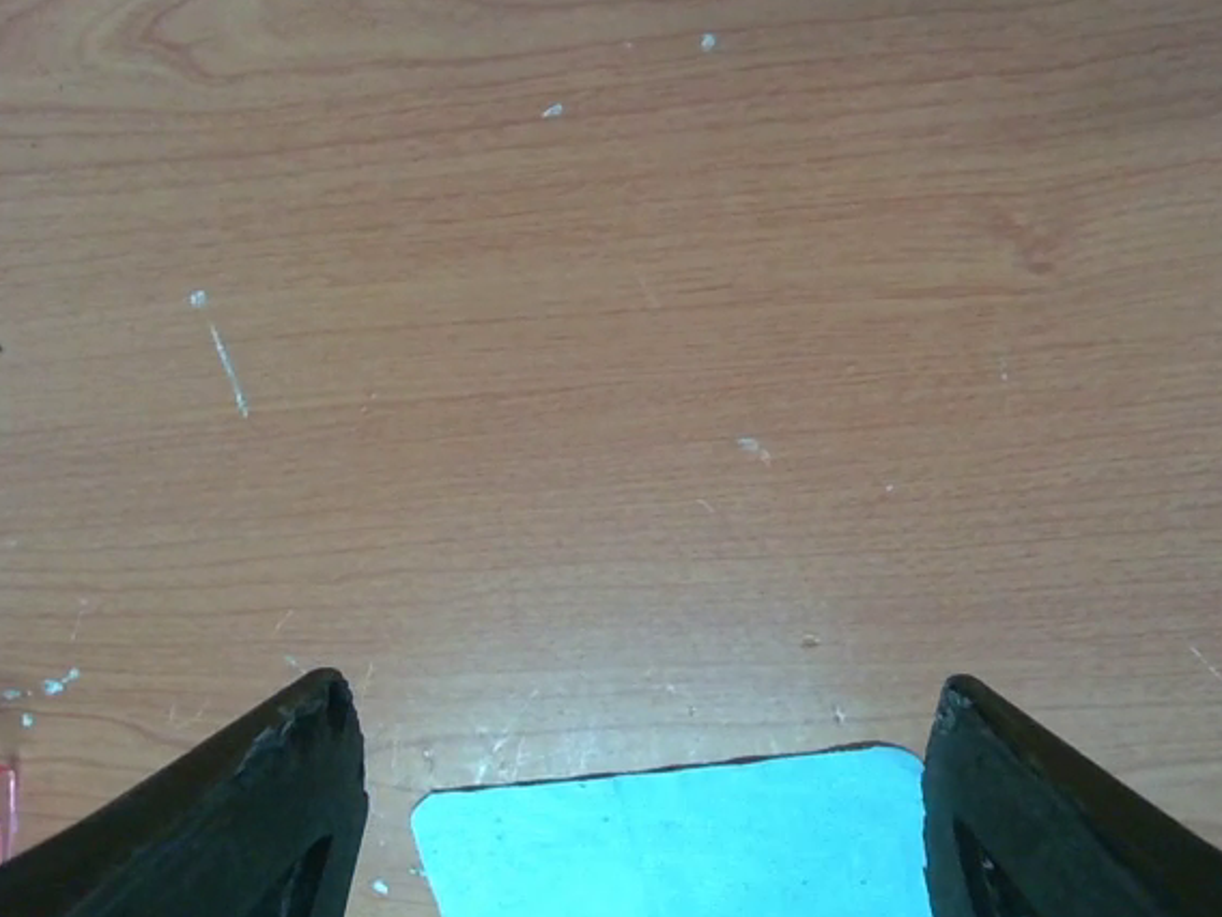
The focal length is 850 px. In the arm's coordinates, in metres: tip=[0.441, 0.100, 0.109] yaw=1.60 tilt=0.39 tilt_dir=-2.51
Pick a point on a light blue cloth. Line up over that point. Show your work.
Light blue cloth: pixel (782, 844)
Spot straight below the gripper: (742, 490)
Error right in the image ≈ 0.010 m
Error up in the image ≈ -0.088 m
Image right, in the arm's axes = (cos(yaw), sin(yaw)) = (cos(1.60), sin(1.60)) = (-0.029, 1.000)
Image up, in the arm's axes = (-sin(yaw), cos(yaw)) = (-1.000, -0.029)
Move = error right × image right + error up × image up = 0.010 × (-0.029, 1.000) + (-0.088) × (-1.000, -0.029) = (0.088, 0.013) m
Target = tip + move = (0.441, 0.100) + (0.088, 0.013) = (0.529, 0.113) m
Distance to move = √(0.088² + 0.013²) = 0.089 m
Already lined up (within 0.02 m)? 0.089 ≥ 0.02, so no
